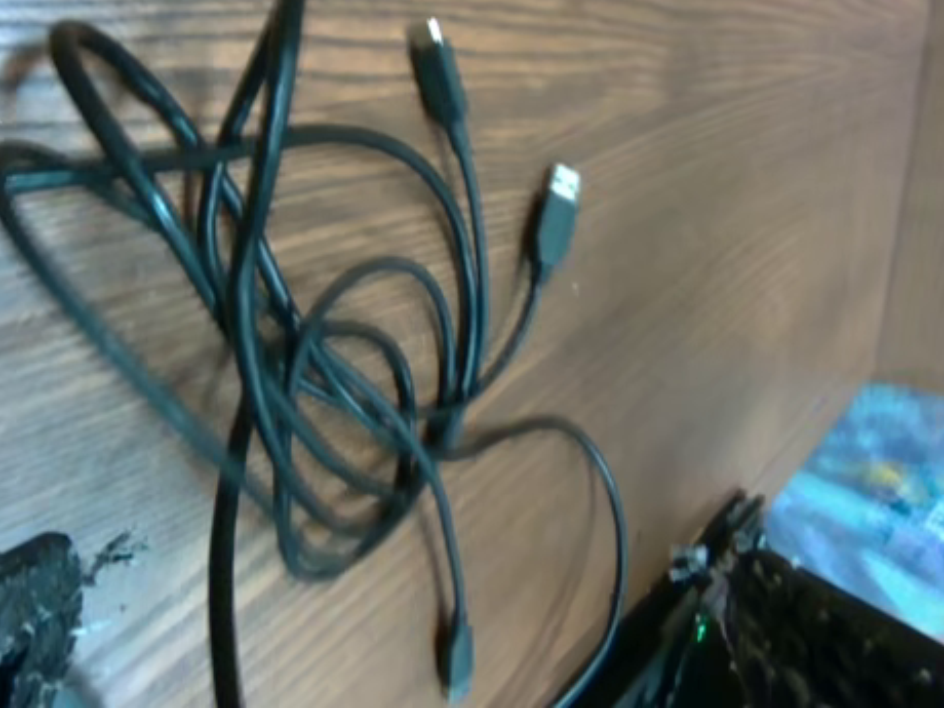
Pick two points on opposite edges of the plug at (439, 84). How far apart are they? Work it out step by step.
Actual size ≈ 3.2 cm
Opposite edges: (421, 26), (453, 126)
Size in the image = √((453 − 421)² + (126 − 26)²) = 105 px
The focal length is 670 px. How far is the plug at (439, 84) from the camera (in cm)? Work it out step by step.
Depth = focal length × actual size ÷ size in the image = 670 × 3.2 ÷ 105 = 20.4 cm
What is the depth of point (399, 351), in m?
0.225
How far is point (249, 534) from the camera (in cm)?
19.9
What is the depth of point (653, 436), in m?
0.385
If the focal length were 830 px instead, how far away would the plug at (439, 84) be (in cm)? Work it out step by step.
Depth = focal length × actual size ÷ size in the image = 830 × 3.2 ÷ 105 = 25.3 cm
